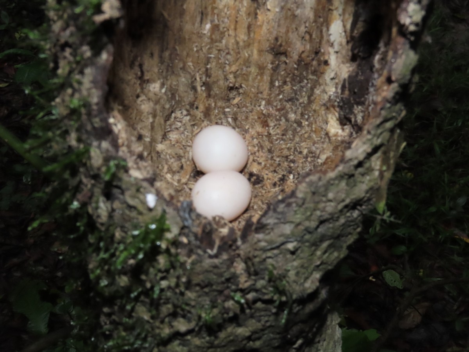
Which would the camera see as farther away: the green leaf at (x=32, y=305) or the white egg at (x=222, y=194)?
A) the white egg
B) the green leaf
B
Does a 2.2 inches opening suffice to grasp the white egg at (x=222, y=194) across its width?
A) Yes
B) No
A
